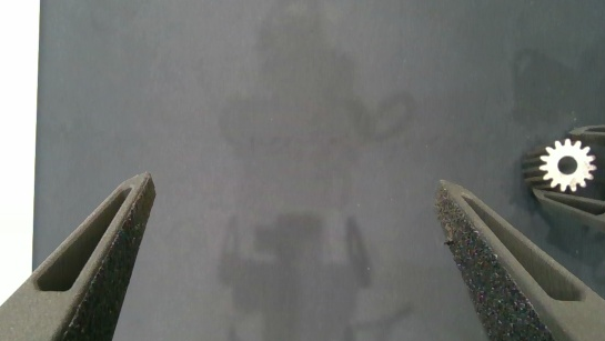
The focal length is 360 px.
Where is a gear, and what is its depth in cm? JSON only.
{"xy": [568, 150], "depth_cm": 29.2}
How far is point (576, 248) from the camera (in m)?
0.31
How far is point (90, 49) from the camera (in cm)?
35.3
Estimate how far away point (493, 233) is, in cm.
9.7
